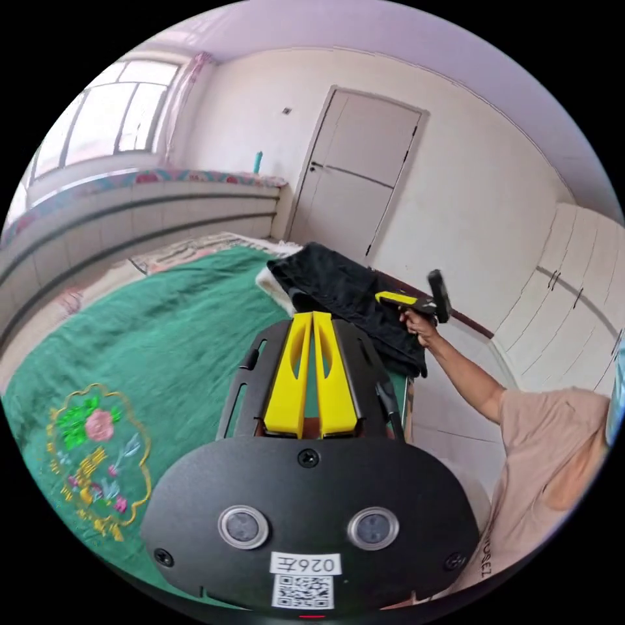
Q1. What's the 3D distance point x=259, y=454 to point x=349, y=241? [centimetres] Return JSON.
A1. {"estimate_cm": 235}

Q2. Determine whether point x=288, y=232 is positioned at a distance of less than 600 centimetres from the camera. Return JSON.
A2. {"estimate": true}

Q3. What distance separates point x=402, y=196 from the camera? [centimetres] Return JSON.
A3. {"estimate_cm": 162}

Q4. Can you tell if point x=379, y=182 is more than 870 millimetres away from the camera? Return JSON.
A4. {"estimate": true}

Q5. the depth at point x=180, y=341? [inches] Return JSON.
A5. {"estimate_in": 13}

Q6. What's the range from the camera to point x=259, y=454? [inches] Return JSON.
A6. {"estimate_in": 2}

